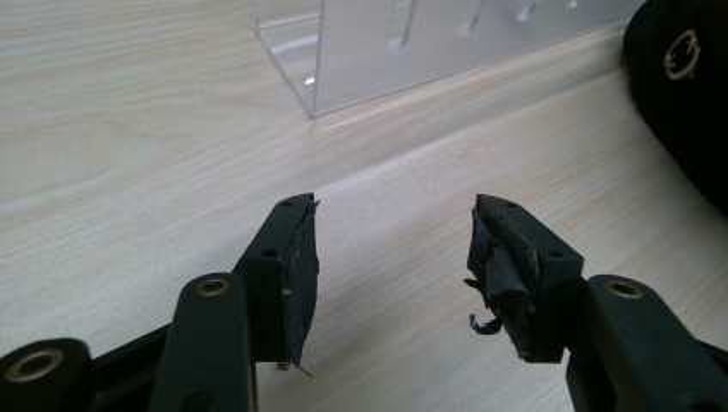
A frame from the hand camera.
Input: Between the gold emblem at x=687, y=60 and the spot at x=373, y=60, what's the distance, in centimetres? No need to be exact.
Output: 16 cm
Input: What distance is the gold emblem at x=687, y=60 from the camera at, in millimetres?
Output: 188 mm
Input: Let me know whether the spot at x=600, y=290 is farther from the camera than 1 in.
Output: yes
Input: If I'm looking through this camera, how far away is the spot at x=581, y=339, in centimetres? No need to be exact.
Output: 7 cm
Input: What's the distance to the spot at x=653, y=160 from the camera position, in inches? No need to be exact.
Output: 8 in
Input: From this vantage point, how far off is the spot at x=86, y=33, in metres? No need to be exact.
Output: 0.18 m
